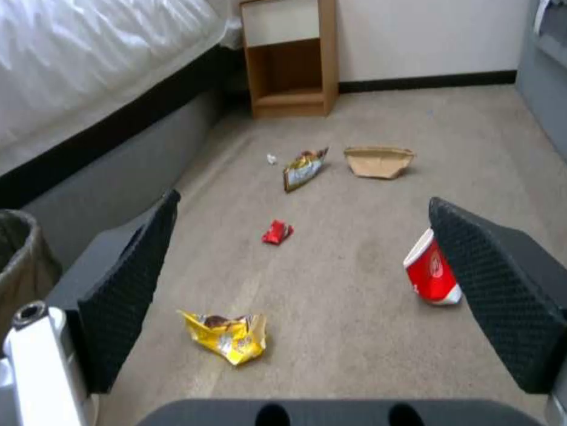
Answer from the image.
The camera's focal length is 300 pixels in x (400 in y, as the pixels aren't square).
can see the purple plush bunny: 0
can in frame: 1
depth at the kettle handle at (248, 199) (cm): not found
cup in view: 1
